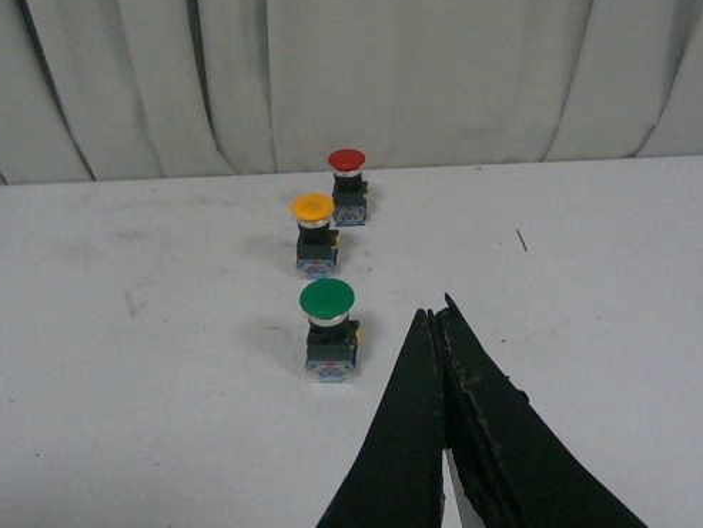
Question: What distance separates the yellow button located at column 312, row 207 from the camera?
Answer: 50.0 centimetres.

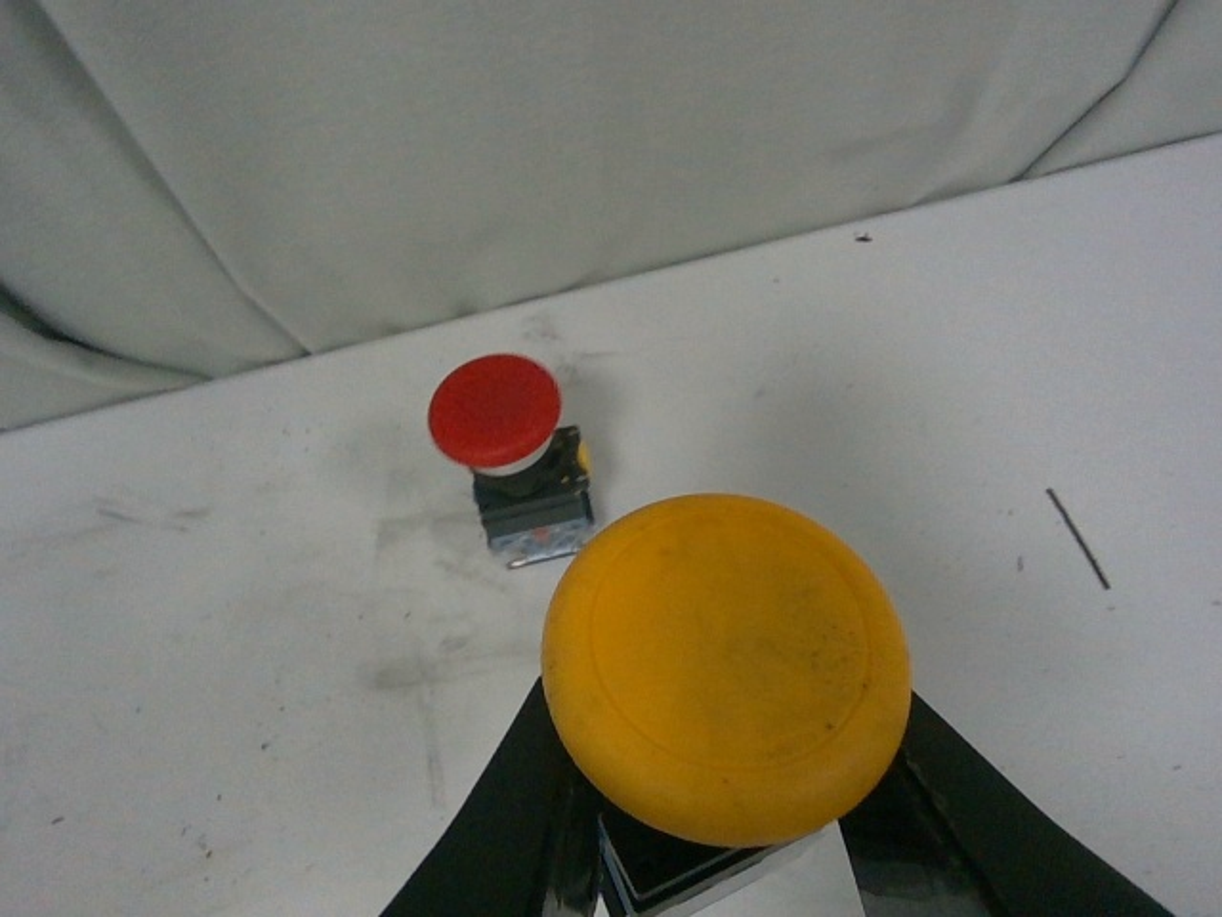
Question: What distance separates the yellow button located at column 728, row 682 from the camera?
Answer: 7.0 centimetres.

